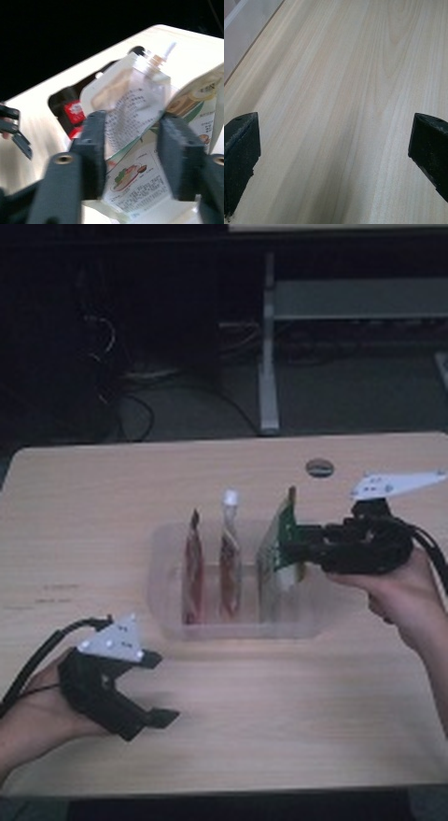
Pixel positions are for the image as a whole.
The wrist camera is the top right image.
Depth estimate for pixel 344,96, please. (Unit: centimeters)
17 centimeters

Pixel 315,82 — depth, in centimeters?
17 centimeters

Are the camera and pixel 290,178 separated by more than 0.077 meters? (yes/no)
yes

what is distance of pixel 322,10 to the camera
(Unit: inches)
8 inches

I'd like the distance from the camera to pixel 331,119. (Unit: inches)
6 inches

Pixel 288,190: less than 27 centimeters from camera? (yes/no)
yes

